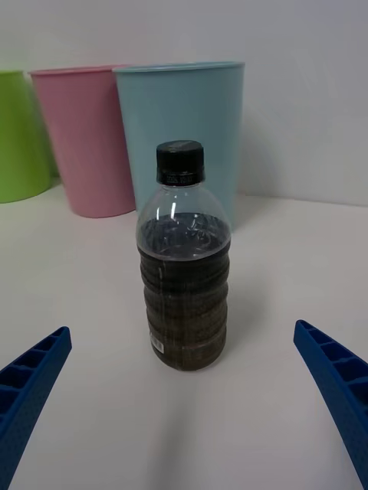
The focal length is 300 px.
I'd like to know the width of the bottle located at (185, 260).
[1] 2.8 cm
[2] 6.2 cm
[2] 6.2 cm
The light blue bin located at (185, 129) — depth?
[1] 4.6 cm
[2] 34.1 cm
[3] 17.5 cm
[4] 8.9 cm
[2] 34.1 cm
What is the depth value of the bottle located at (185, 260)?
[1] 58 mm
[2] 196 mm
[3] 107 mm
[2] 196 mm
